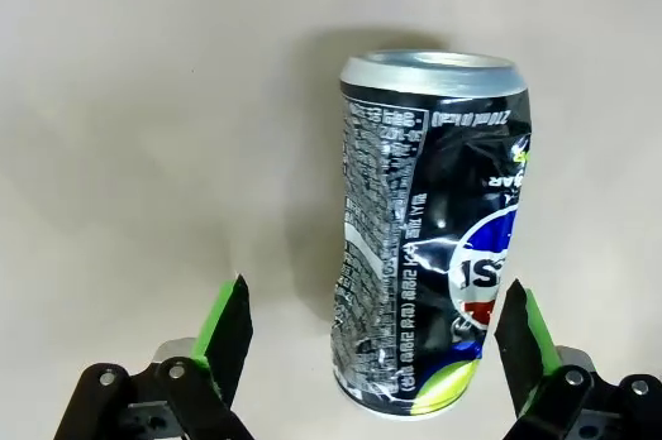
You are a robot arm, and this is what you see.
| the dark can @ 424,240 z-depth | 12.2 centimetres |
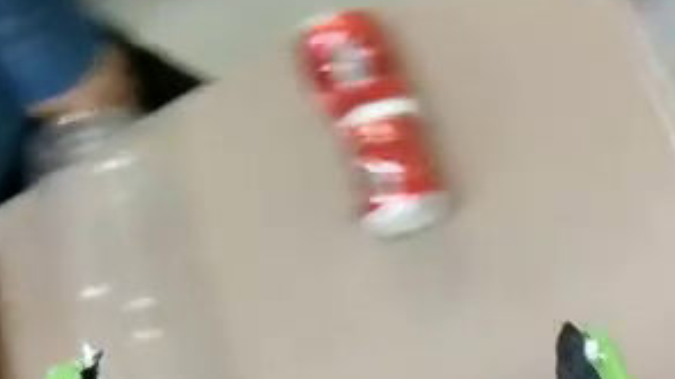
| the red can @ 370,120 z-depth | 46.0 centimetres |
